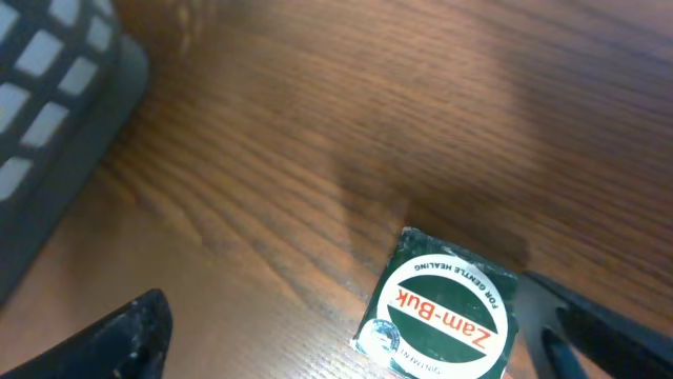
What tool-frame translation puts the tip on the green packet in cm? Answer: right 4.7 cm, down 5.0 cm, forward 4.2 cm
